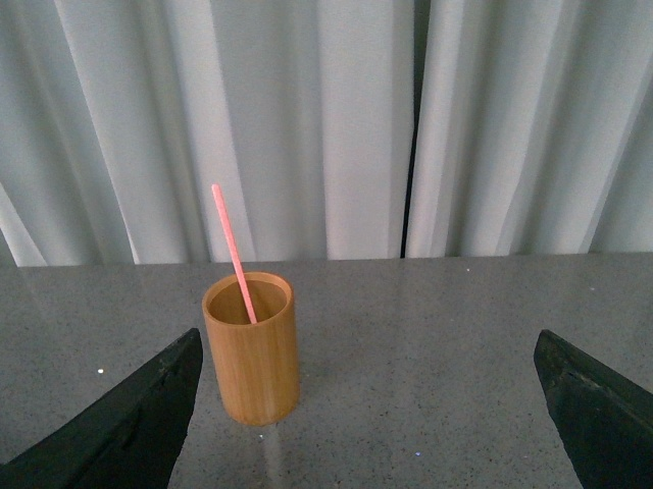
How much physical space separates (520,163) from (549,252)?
0.212 m

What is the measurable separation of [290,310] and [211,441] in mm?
154

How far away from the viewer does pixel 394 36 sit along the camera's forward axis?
1.624 feet

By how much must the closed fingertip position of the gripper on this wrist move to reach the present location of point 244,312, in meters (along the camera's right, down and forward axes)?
(-0.092, 0.041, 0.310)

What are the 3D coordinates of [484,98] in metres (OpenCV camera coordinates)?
(0.226, -0.218, 0.582)

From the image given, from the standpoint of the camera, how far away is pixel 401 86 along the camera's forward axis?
53.5 centimetres

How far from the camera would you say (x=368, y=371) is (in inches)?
18.07

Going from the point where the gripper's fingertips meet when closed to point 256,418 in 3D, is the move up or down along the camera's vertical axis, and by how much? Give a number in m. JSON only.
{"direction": "down", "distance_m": 0.141}

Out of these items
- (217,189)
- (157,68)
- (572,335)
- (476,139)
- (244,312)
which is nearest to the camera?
(217,189)

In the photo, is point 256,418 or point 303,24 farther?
point 303,24

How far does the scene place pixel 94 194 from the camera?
0.659 meters

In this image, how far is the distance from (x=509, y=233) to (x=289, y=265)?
362 mm

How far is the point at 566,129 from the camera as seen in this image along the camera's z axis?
615 millimetres

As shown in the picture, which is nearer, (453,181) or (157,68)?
(157,68)

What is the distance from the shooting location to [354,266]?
647mm

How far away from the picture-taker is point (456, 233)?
69.5 cm

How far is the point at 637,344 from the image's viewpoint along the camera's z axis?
49.1 cm

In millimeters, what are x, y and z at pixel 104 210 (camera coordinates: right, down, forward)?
(-370, -65, 671)

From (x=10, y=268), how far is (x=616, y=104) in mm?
946

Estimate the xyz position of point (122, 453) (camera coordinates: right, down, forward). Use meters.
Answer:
(-0.035, 0.035, 0.068)

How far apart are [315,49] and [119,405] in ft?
1.782

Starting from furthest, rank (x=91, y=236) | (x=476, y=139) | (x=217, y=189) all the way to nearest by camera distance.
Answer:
(x=91, y=236) → (x=476, y=139) → (x=217, y=189)

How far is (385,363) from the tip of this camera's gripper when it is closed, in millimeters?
389

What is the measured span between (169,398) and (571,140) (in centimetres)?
70.0

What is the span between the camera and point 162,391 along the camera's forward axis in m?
0.079

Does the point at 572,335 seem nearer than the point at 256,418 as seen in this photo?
No

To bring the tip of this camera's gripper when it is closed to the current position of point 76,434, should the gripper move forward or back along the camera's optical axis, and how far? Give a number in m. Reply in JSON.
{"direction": "back", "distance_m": 0.036}
